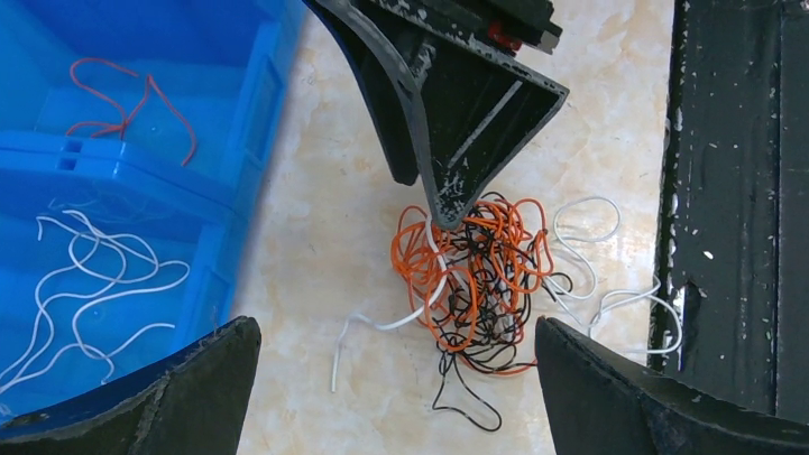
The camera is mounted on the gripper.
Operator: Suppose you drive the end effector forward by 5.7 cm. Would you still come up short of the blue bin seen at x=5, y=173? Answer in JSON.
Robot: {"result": true}
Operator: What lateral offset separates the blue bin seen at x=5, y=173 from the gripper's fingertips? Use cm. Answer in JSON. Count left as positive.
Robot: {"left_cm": 22.4}
